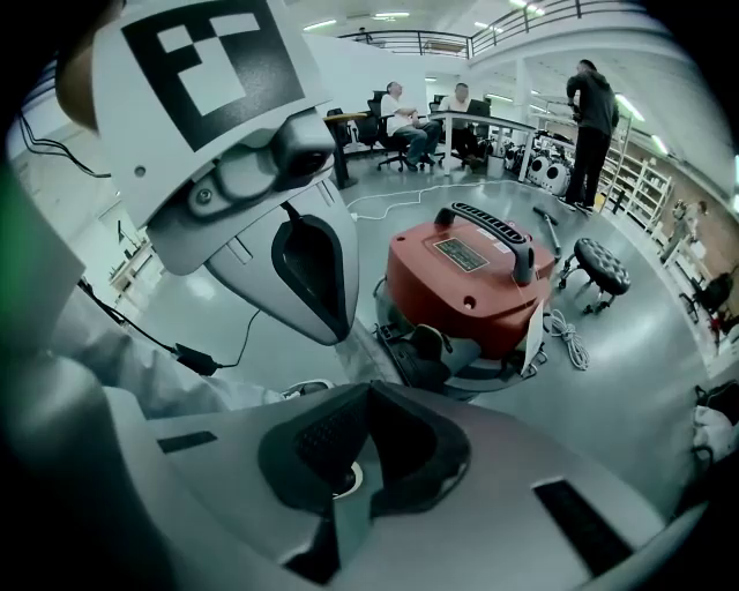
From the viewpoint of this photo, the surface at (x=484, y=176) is 144.5 cm away.
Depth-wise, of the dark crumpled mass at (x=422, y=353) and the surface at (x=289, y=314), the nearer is the surface at (x=289, y=314).
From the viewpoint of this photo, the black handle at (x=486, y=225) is 14.8 cm away.
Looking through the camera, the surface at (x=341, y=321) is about 11.9 cm away.
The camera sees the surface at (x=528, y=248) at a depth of 12.2 cm.
